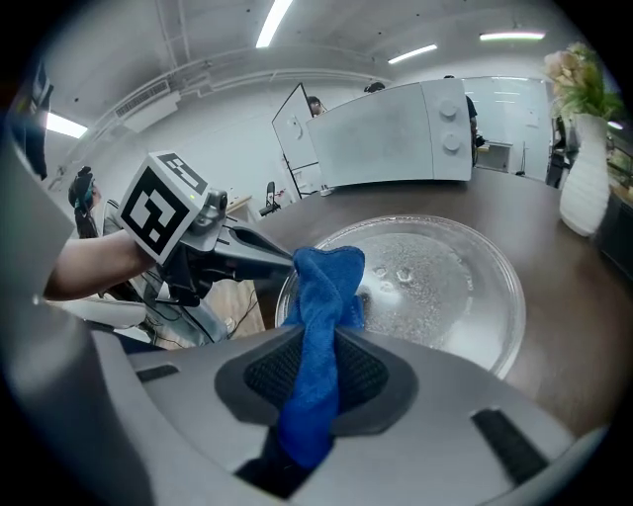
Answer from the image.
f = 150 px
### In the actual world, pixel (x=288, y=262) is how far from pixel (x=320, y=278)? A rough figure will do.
Roughly 8 cm.

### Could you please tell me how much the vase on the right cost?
I'm sorry, but the photo can't show what the vase cost.

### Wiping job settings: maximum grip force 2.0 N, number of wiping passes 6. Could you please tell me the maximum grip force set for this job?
The maximum grip force is set to 2.0 N.

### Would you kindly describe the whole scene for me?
The view looks over a dark tabletop in a bright room with pale walls and ceiling lights. A blue cloth is held beside a round, clear plate with drops on it, and a white vase of flowers stands to the right. A second gripper with a black-and-white marker cube and a person's arm are on the left, and a large white appliance-like box is at the back.

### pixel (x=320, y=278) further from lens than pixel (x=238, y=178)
No.

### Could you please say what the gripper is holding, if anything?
A blue cloth.

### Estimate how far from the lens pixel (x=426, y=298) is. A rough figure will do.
Roughly 11 cm.

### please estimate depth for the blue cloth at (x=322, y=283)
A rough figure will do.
Roughly 11 cm.

